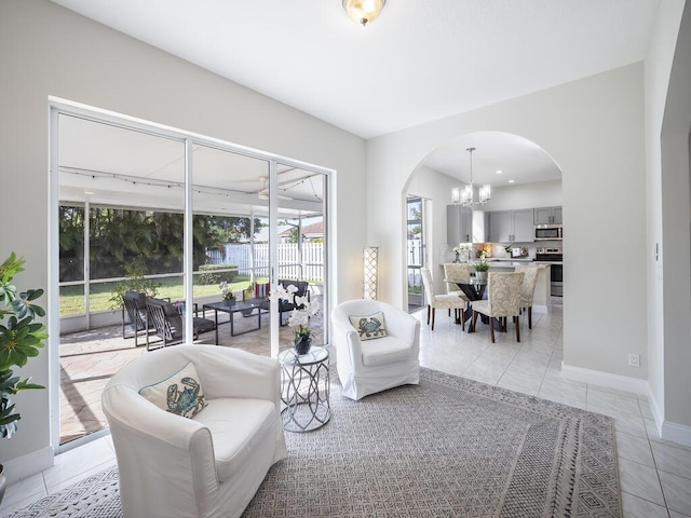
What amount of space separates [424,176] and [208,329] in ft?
17.0

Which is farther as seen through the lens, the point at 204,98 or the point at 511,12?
the point at 204,98

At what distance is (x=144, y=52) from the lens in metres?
2.50

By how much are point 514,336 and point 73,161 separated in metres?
5.48

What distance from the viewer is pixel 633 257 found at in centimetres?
288

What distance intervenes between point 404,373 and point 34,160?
3.27 m

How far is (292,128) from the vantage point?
3662 millimetres

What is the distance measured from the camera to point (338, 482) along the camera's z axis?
6.11ft

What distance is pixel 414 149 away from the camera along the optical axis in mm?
4266

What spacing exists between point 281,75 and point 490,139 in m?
3.34

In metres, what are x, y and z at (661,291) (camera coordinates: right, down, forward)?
(2.26, 0.24, 2.25)

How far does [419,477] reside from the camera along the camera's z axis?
1892 mm

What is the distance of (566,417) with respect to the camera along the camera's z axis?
99.0 inches

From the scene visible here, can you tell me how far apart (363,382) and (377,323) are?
26.2 inches

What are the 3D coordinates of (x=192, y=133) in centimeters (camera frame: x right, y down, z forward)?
(-137, -112, 281)

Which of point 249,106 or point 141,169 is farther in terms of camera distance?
point 249,106

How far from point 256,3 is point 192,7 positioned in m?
0.44

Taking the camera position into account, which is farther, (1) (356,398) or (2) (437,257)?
(2) (437,257)

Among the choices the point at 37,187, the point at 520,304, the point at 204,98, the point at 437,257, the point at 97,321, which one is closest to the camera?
the point at 37,187

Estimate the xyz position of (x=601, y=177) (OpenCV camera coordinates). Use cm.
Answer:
(245, -78, 301)

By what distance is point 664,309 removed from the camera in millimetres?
2197

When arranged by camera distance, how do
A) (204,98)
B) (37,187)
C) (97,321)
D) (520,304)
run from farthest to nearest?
1. (520,304)
2. (204,98)
3. (97,321)
4. (37,187)

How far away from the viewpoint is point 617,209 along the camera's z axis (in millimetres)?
2941
